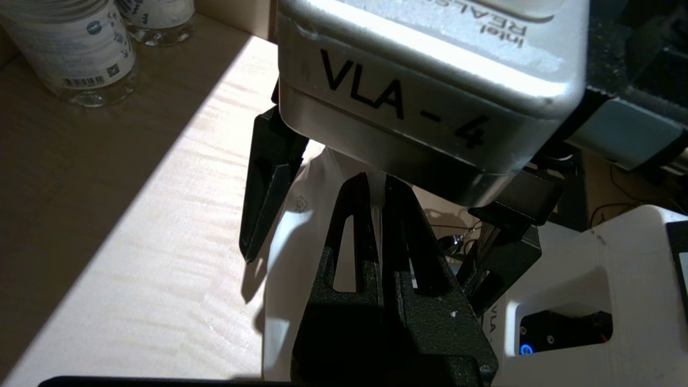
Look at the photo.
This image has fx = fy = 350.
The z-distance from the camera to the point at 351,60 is 6.8 centimeters.
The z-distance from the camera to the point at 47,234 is 22.8 centimeters.
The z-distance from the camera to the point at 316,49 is 6.7 centimeters.
